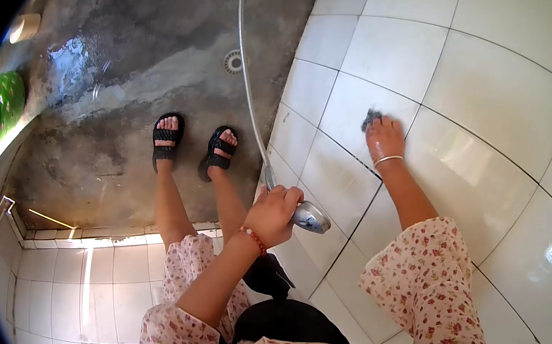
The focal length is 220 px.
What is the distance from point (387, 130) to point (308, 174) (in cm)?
36.9

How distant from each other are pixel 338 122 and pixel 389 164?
250 mm

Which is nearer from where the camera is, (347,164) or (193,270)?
(193,270)

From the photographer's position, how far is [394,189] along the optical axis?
14.97 inches

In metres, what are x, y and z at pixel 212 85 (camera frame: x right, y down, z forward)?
(-0.259, -0.342, 0.813)

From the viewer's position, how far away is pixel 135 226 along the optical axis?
968 mm

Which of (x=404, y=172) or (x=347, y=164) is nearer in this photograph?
(x=404, y=172)

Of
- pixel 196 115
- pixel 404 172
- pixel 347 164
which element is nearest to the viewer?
pixel 404 172

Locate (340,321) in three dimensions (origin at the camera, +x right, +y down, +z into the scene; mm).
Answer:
(200, 499, 598)

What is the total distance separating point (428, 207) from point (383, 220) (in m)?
0.171

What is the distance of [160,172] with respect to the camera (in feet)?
2.339

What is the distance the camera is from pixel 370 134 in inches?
17.12

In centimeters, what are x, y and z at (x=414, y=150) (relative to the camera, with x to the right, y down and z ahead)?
(28.1, -4.8, 39.3)

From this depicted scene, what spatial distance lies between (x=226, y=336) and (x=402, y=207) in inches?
16.50

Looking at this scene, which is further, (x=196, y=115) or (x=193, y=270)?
(x=196, y=115)

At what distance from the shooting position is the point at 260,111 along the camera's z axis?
974mm

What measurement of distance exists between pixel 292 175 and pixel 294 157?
0.067 metres

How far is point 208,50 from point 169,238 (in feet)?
2.160

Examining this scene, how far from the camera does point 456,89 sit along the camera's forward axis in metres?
0.307

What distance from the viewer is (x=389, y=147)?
0.412 m

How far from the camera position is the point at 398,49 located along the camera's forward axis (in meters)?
0.417

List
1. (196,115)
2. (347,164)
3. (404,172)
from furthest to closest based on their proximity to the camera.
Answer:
(196,115)
(347,164)
(404,172)

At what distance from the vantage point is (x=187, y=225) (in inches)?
24.32
